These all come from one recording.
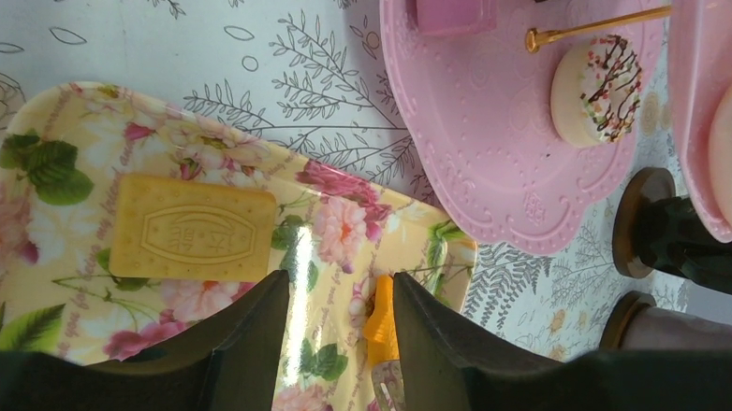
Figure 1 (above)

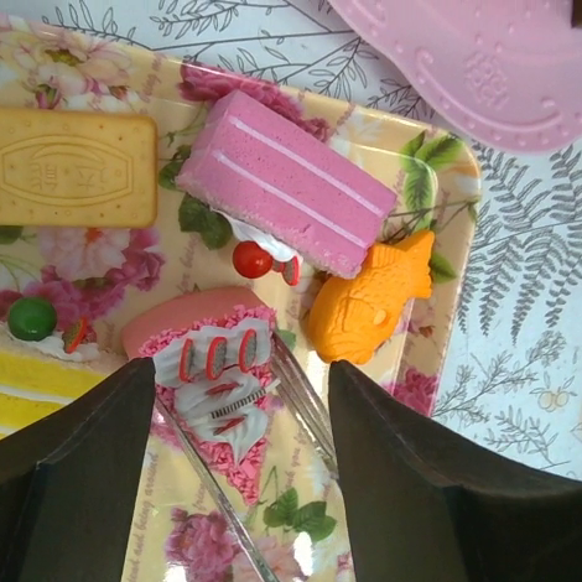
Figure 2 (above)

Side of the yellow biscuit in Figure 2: left.
